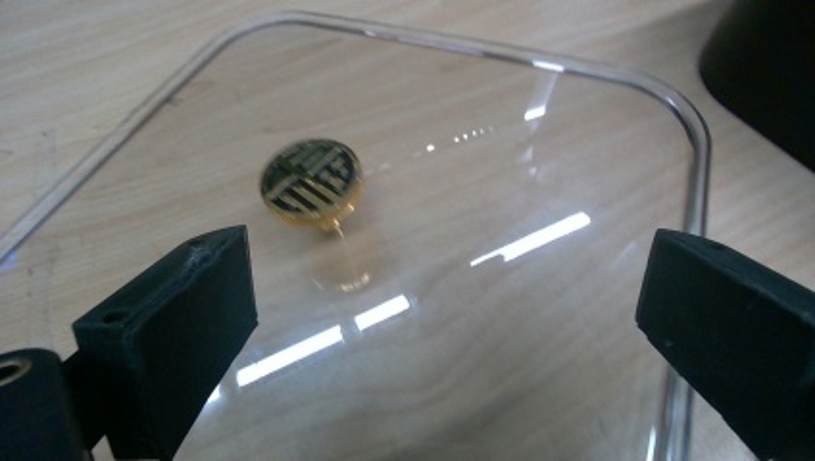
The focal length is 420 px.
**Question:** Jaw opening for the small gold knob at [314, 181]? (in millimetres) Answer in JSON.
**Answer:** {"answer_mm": 32}

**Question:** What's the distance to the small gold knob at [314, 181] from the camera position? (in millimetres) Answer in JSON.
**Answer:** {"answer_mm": 131}

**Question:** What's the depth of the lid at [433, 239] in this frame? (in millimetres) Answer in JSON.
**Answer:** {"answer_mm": 156}

